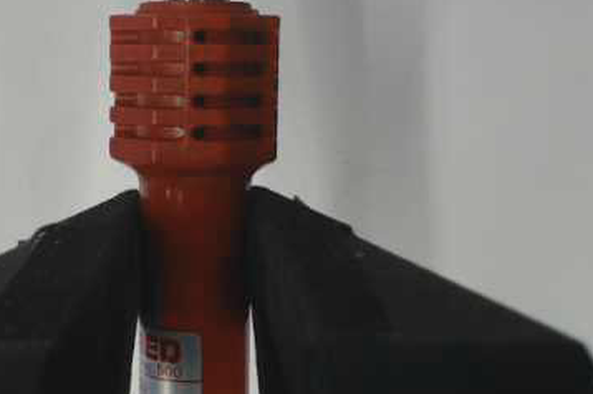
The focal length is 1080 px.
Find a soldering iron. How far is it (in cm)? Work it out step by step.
Location: (192, 250)
Edge pixels: (110, 139), (275, 139)
Size in pixels = 275 - 110 = 165 px
Real size ≈ 2.4 cm
Depth = focal length × real size / size in pixels = 1080 × 2.4 / 165 = 15.7 cm
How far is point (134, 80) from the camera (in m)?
0.150
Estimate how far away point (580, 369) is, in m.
0.082
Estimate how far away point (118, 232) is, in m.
0.130
